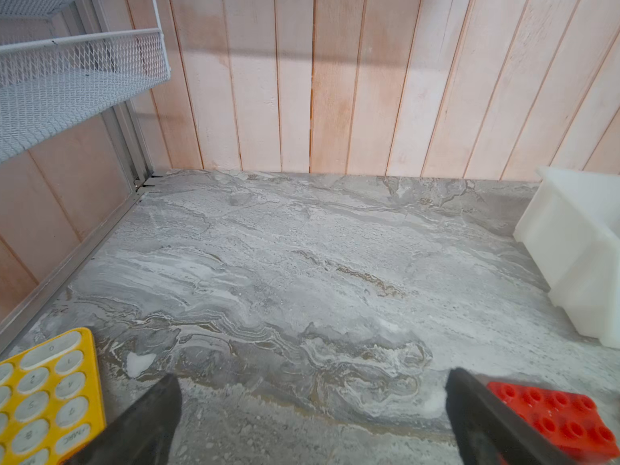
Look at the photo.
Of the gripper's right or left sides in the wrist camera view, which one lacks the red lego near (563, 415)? left
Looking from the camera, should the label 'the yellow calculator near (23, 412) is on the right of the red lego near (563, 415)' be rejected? yes
